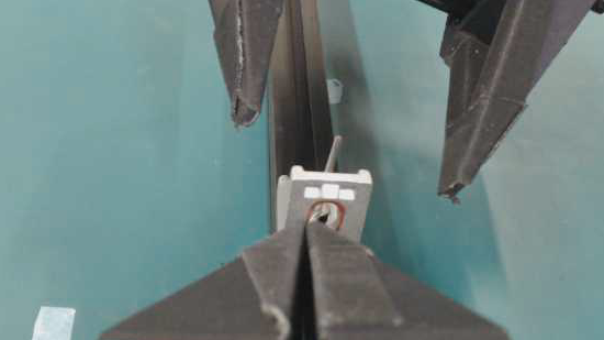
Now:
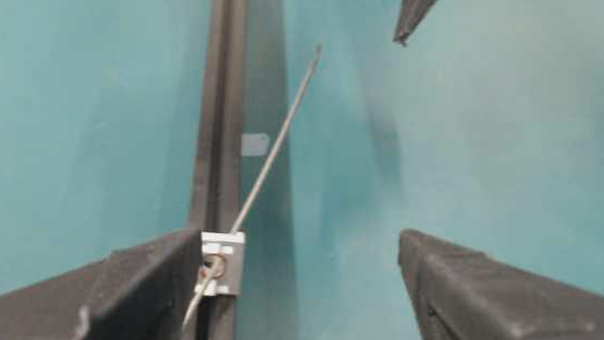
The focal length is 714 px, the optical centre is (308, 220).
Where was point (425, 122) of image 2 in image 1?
hidden
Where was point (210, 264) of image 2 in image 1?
[326, 217]
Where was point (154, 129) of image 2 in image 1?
[205, 69]
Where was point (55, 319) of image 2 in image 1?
on the gripper
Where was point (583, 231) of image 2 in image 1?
out of view
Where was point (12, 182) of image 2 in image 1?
[38, 131]
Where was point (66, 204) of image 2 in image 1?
[106, 157]
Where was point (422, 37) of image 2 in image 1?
out of view
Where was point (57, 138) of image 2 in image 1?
[89, 80]
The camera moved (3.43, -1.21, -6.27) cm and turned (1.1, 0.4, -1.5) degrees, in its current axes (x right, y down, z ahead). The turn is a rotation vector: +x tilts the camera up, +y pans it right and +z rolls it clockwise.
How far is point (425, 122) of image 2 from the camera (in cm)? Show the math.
Same point in image 1: hidden, so can't triangulate
Depth ≈ 40.3 cm
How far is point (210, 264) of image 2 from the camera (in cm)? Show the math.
Same point in image 1: (326, 217)
Lens distortion: small
Corrected for the turn = (326, 217) rotated by (-1.1, -0.4, 1.5) degrees = (321, 231)
Disparity in x = 321 − 210 = 111 px
Pixels from centre = 321 − 308 = 13 px
Depth = (focal length × move right − pixels from centre × move ahead) ÷ disparity = (714 × 3.43 − 13 × (-6.27)) ÷ 111 = (2449.02 − (-81.51)) ÷ 111 = 2530.53 ÷ 111 = 22.8 cm
